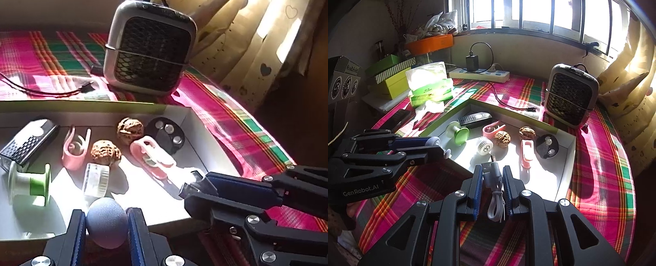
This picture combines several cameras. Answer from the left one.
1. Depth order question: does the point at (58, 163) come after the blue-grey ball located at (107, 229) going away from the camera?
yes
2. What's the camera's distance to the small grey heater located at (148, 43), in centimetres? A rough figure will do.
31cm
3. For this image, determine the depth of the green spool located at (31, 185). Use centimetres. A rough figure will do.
15cm
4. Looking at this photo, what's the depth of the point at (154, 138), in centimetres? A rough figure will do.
27cm
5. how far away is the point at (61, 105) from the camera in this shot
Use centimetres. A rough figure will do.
23cm
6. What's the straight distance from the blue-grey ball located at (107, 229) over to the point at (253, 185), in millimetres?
100mm
